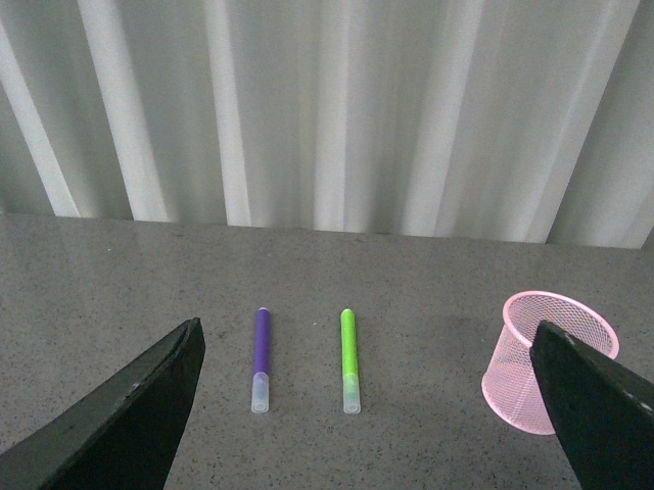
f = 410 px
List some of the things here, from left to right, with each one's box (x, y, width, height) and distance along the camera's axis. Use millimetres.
- purple marker: [251, 307, 19, 106], 378 mm
- green marker: [340, 308, 21, 105], 378 mm

